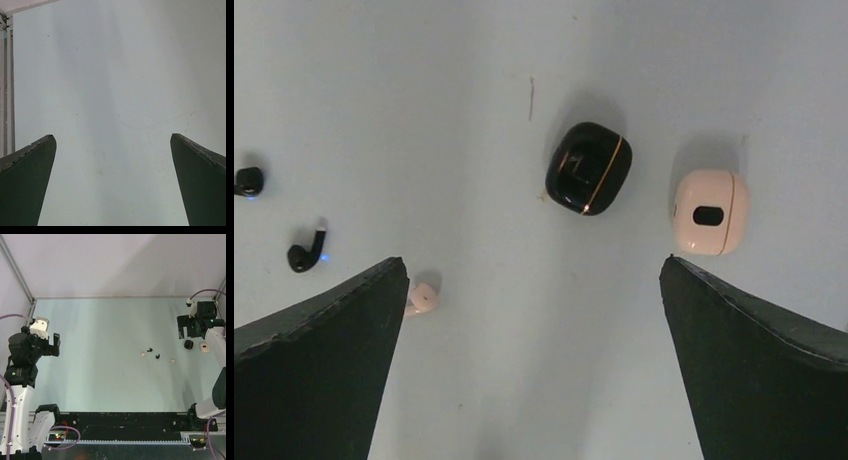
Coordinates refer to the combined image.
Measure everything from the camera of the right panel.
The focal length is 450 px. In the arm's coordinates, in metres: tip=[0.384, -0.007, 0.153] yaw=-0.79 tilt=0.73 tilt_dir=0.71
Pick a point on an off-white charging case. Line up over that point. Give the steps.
Off-white charging case: at (709, 212)
Going straight down, the gripper lands at: (519, 207)
Gap right in the image ~ 0.114 m
Gap up in the image ~ 0.000 m
Image right, in the arm's axes = (cos(yaw), sin(yaw)) = (cos(-0.79), sin(-0.79)) = (0.704, -0.710)
Image up, in the arm's axes = (-sin(yaw), cos(yaw)) = (0.710, 0.704)
Move = gap right * image right + gap up * image up = 0.114 * (0.704, -0.710) + 0.000 * (0.710, 0.704) = (0.080, -0.081) m
New position = tip + move = (0.384, -0.007) + (0.080, -0.081) = (0.464, -0.088) m
Length of the move = sqrt(0.080**2 + (-0.081)**2) = 0.114 m
Already lined up (within 0.02 m)? 0.114 >= 0.02, so no
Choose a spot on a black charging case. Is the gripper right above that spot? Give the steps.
Black charging case: at (587, 168)
Going straight down, the gripper lands at: (519, 207)
Gap right in the image ~ 0.038 m
Gap up in the image ~ 0.026 m
Image right, in the arm's axes = (cos(yaw), sin(yaw)) = (cos(-0.79), sin(-0.79)) = (0.704, -0.710)
Image up, in the arm's axes = (-sin(yaw), cos(yaw)) = (0.710, 0.704)
Move = gap right * image right + gap up * image up = 0.038 * (0.704, -0.710) + 0.026 * (0.710, 0.704) = (0.045, -0.009) m
New position = tip + move = (0.384, -0.007) + (0.045, -0.009) = (0.429, -0.016) m
Length of the move = sqrt(0.045**2 + (-0.009)**2) = 0.046 m
Lined up (within 0.02 m)? 0.046 >= 0.02, so no
